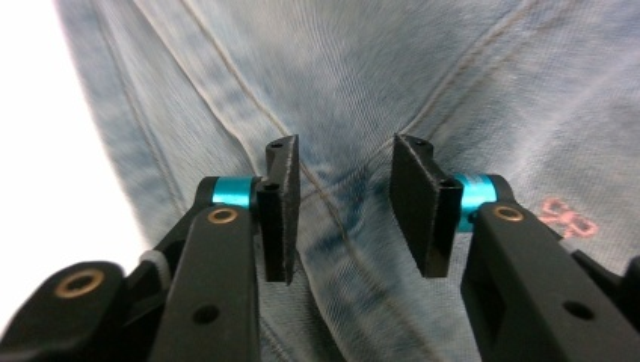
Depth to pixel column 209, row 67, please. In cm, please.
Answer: 12.7
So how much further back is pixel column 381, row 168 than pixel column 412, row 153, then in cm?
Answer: 2.3
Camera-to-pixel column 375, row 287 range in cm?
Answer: 11.2
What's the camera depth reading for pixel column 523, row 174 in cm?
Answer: 10.9
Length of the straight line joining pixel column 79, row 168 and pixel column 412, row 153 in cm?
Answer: 12.7
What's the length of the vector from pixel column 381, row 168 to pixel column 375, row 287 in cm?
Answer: 4.1
